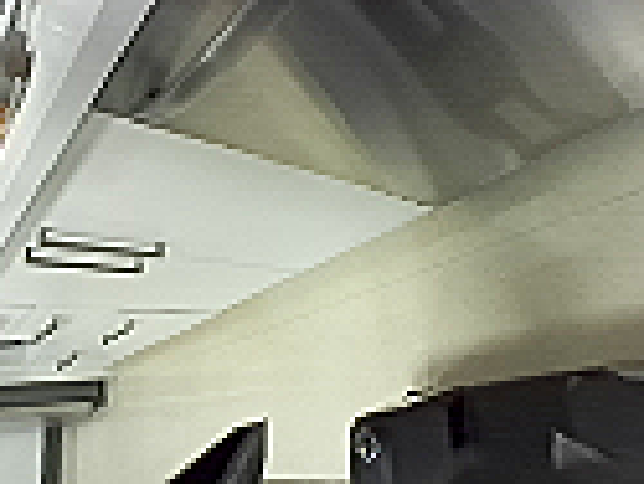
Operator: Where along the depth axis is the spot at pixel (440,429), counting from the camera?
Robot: ~75.0 centimeters.
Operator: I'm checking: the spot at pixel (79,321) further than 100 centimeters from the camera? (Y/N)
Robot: Y.
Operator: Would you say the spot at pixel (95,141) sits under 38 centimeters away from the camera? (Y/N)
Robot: N.
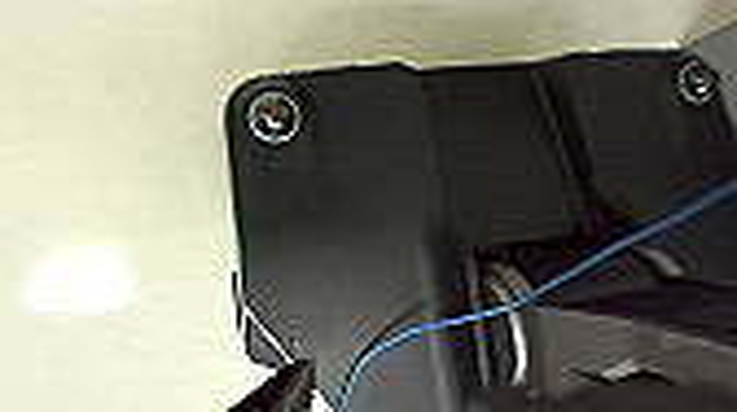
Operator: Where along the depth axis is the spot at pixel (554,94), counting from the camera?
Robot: ~51.1 centimeters.
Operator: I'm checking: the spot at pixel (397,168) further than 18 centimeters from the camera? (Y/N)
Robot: Y.
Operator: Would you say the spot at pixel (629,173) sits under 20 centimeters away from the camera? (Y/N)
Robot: N.
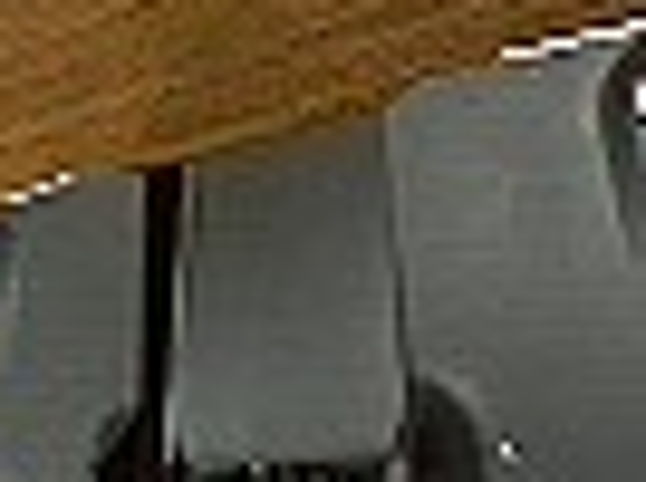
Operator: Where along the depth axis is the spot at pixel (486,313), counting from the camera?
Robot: ~49.7 centimeters.
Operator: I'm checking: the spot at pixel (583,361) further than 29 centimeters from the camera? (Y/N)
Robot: Y.
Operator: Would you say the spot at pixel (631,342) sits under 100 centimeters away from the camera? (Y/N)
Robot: Y.
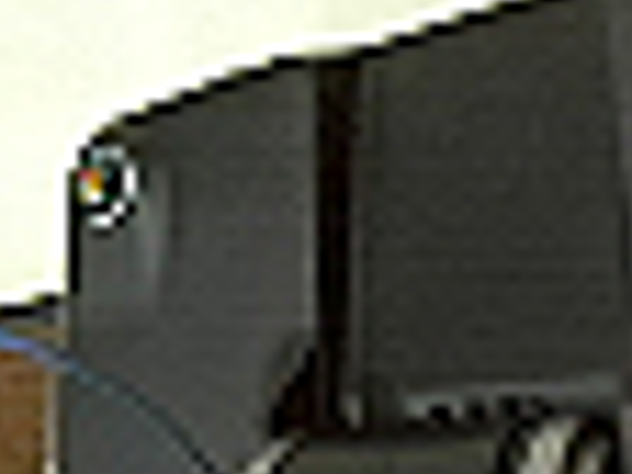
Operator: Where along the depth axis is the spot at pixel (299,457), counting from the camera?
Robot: ~48.8 centimeters.
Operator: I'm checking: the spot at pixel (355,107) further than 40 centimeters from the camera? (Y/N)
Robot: Y.
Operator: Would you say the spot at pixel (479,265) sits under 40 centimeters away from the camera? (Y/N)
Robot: N.
